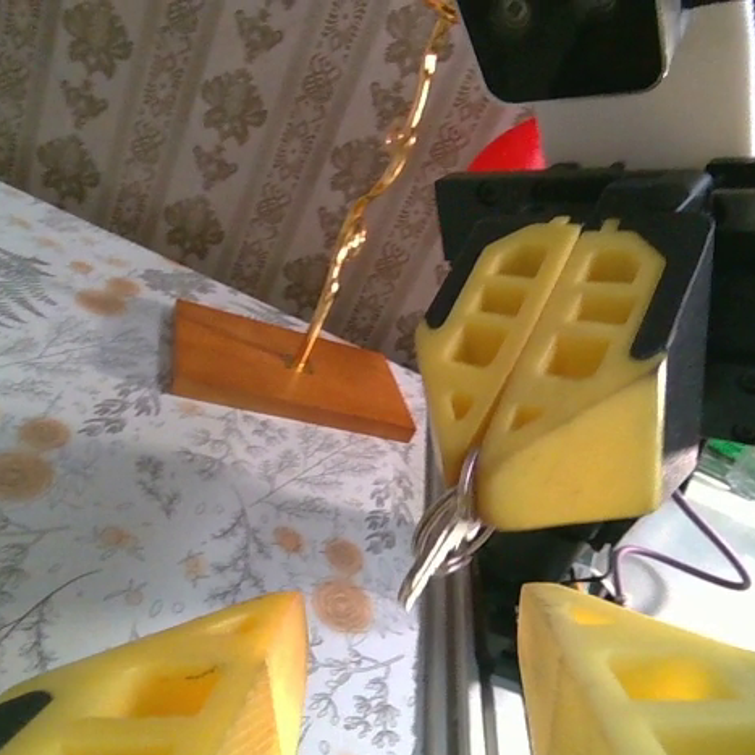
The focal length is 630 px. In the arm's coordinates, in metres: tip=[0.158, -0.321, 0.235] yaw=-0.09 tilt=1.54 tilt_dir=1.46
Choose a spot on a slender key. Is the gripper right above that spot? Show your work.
Slender key: pixel (445, 552)
Where the gripper would land: below the picture
Offset right in the picture ≈ 0.009 m
Offset up in the picture ≈ 0.021 m
Picture right, in the arm's axes = (cos(yaw), sin(yaw)) = (cos(-0.09), sin(-0.09)) = (0.996, -0.090)
Picture up, in the arm's axes = (-sin(yaw), cos(yaw)) = (0.090, 0.996)
Move = offset right × picture right + offset up × picture up = 0.009 × (0.996, -0.090) + 0.021 × (0.090, 0.996) = (0.011, 0.020) m
Goal = tip + move = (0.158, -0.321) + (0.011, 0.020) = (0.169, -0.301) m
Length of the move = √(0.011² + 0.020²) = 0.023 m
Lined up (within 0.02 m)? 0.023 ≥ 0.02, so no
